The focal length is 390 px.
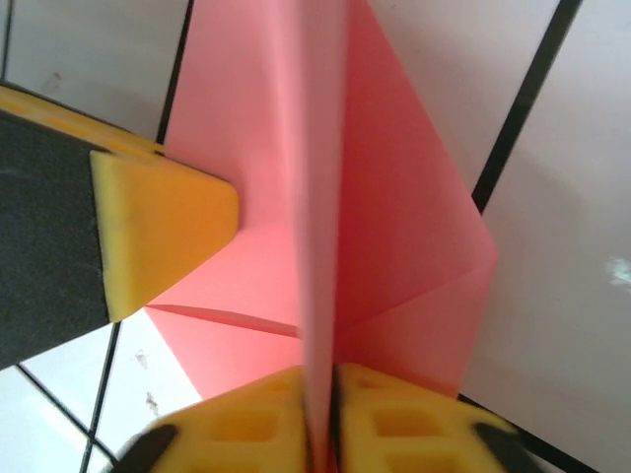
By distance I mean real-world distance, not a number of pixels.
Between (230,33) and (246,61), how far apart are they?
0.01m

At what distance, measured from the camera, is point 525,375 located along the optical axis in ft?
0.29

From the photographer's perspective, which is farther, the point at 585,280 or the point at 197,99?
the point at 197,99

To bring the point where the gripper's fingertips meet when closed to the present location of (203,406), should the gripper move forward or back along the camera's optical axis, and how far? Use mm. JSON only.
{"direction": "back", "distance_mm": 23}

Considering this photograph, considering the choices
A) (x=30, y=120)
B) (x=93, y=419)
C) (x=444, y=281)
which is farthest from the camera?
(x=93, y=419)

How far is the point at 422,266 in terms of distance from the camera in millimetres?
92

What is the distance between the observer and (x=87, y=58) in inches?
5.63

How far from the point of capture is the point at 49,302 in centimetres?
7.5

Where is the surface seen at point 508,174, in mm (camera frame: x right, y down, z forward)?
(43, -15, 85)

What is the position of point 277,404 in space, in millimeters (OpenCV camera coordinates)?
(-7, 30, 70)

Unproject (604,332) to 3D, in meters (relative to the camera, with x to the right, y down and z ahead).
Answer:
(0.060, 0.019, 0.080)

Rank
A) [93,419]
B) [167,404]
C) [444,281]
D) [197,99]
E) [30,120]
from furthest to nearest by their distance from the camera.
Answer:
[93,419], [167,404], [197,99], [444,281], [30,120]

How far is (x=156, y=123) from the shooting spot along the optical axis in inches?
5.13

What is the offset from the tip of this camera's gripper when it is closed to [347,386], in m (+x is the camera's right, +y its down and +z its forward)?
(0.004, -0.006, -0.017)

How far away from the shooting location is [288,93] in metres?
0.10

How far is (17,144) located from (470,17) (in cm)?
9.3

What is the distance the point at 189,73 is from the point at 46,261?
0.07 metres

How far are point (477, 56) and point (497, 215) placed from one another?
36mm

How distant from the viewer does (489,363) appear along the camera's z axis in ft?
0.30

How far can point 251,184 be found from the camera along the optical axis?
0.11m

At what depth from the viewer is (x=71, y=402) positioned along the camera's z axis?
0.17m

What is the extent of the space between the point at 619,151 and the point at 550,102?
16 millimetres

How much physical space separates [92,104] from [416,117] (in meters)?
0.12

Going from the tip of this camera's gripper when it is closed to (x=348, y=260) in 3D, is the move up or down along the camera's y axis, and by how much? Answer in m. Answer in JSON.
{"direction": "up", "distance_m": 0.029}

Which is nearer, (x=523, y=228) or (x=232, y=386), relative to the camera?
(x=523, y=228)

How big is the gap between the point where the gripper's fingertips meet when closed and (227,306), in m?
0.04
